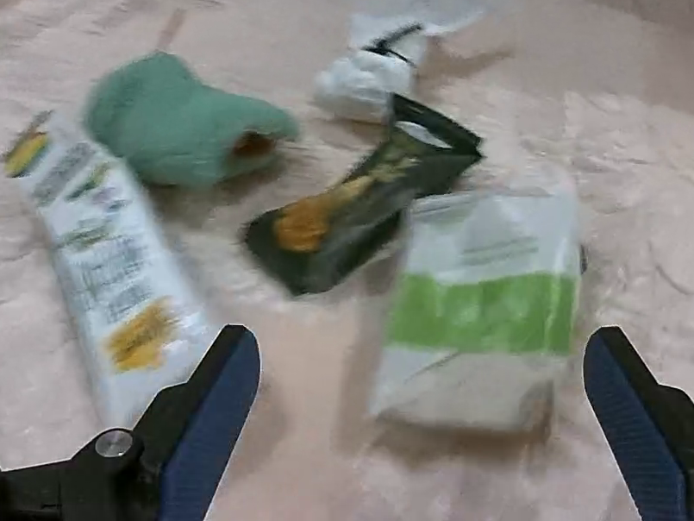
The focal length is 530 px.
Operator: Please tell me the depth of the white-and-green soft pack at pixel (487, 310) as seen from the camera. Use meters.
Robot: 0.146 meters
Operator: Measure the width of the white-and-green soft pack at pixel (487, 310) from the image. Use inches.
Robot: 2.1 inches
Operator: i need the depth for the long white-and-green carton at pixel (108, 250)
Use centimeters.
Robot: 17.2 centimeters
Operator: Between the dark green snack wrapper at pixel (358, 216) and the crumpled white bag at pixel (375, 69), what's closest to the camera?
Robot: The dark green snack wrapper
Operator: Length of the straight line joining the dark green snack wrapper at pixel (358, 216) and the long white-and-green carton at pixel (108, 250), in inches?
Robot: 3.7 inches
